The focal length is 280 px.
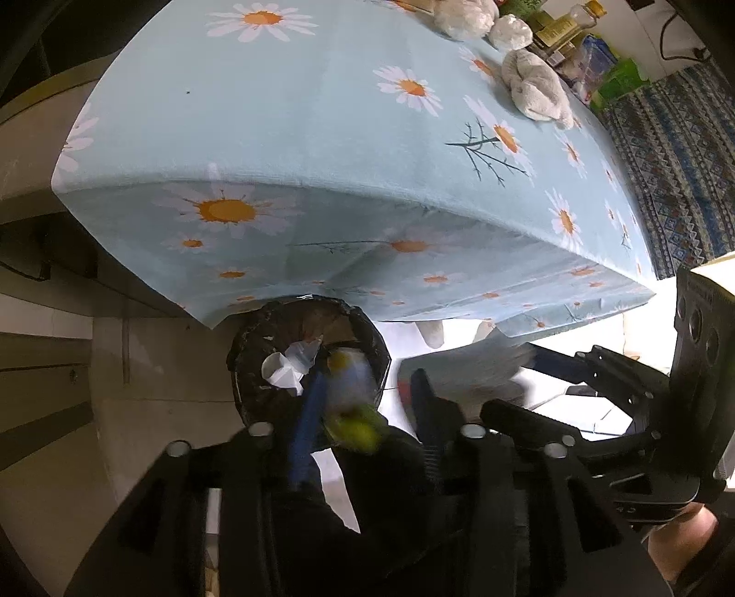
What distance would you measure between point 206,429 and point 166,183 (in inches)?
36.73

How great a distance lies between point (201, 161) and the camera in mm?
75

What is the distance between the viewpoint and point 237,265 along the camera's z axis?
0.195 meters

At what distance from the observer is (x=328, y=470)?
0.900m

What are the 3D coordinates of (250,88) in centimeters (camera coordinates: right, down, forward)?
(-4.9, -9.0, 8.4)

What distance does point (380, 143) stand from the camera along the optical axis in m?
0.105

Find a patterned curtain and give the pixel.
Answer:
(679, 137)

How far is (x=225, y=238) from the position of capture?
0.445 feet

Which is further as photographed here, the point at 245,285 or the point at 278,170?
the point at 245,285

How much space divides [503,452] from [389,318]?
1.665ft

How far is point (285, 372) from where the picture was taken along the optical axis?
45.4cm

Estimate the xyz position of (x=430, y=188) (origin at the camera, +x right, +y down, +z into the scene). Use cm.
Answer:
(2.6, -5.1, 11.3)

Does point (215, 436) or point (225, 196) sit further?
point (215, 436)

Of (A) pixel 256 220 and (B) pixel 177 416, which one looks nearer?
(A) pixel 256 220

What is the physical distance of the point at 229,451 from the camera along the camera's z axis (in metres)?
0.068

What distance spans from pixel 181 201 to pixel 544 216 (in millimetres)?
199

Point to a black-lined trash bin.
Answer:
(308, 362)

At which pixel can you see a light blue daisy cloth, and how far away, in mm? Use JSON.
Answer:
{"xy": [321, 115], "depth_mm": 96}

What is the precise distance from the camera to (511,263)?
0.657 feet

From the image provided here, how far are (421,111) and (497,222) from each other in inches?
2.77
